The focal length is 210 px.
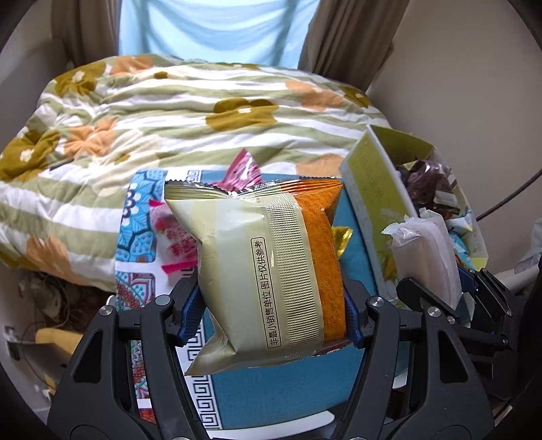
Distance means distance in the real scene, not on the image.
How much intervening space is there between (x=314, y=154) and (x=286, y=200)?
0.64m

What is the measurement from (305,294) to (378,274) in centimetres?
28.1

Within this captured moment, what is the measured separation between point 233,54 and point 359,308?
1.40m

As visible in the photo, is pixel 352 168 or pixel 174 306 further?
pixel 352 168

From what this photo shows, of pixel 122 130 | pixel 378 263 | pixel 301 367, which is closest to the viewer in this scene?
pixel 301 367

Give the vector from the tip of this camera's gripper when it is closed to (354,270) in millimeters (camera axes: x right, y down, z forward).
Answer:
(139, 69, 182)

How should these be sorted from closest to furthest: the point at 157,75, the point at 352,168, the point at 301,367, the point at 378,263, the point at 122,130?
the point at 301,367
the point at 378,263
the point at 352,168
the point at 122,130
the point at 157,75

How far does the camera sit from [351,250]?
33.2 centimetres

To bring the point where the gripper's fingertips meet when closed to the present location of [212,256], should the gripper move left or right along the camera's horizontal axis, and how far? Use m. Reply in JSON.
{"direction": "left", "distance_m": 0.023}

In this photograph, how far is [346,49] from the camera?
3.238 feet

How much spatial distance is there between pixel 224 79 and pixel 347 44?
32.62 inches

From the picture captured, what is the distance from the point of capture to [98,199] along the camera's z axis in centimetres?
45.9

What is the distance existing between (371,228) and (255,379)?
289 millimetres

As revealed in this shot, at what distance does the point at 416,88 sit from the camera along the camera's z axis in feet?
2.65

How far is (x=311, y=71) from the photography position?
1105mm

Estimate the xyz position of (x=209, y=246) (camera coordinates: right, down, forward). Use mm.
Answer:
(-25, 16, 82)

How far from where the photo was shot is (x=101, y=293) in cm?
65.6

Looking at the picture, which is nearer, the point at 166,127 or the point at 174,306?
the point at 174,306

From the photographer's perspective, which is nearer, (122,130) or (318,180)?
(318,180)

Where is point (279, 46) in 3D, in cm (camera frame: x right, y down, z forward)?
(6.0, -102.0, 102.8)

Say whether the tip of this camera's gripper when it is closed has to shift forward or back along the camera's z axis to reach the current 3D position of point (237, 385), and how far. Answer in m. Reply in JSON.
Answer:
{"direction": "forward", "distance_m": 0.063}

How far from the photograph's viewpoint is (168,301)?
74 millimetres

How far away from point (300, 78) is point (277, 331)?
1208 mm

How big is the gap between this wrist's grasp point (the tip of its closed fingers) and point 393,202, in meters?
0.22

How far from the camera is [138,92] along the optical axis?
2.118 feet

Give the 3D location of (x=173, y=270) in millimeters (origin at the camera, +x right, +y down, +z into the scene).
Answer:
(-130, 85, 251)

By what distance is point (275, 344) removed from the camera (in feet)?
0.23
